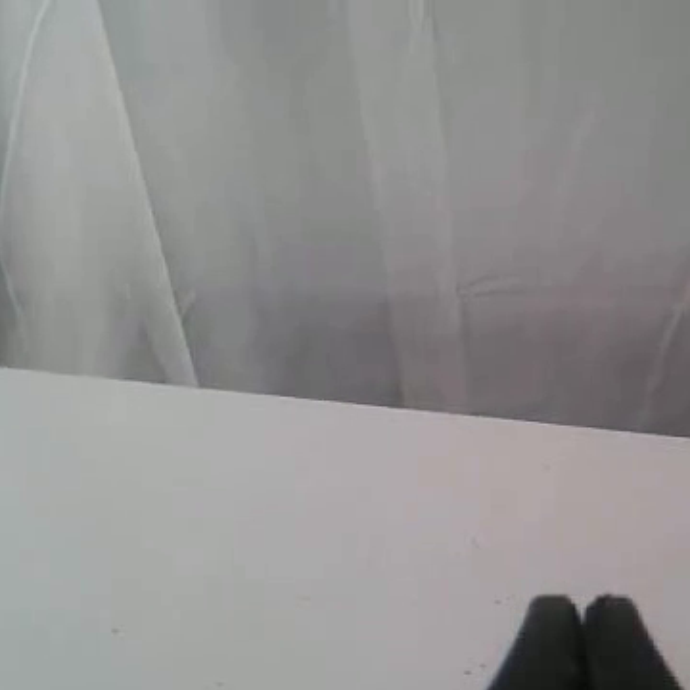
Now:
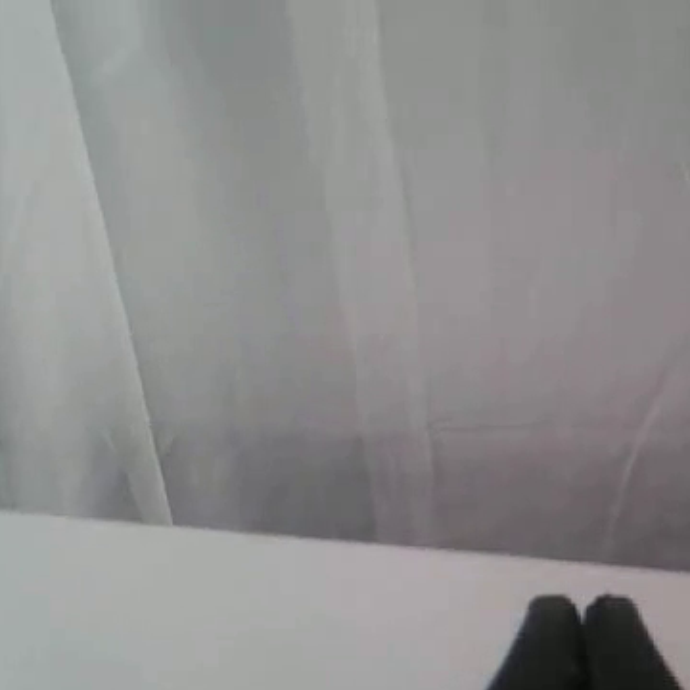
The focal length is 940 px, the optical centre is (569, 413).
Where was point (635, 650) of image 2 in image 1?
on the gripper
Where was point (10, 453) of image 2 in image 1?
[31, 309]
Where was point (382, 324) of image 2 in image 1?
[408, 176]
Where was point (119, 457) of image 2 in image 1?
[141, 315]
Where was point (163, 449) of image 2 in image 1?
[186, 307]
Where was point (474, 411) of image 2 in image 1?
[506, 271]
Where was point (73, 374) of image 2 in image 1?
[89, 227]
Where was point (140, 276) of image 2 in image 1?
[151, 121]
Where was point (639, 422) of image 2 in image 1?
[680, 285]
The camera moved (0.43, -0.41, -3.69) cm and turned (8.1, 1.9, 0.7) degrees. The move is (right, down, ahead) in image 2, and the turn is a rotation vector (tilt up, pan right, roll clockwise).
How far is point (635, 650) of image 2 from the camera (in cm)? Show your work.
In image 1: it moves with the camera, so can't triangulate
Depth by eye ~ 10.0 cm
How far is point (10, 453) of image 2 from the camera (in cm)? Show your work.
In image 1: (31, 309)
Lens distortion: too large to triangulate
Depth by eye ~ 90.2 cm
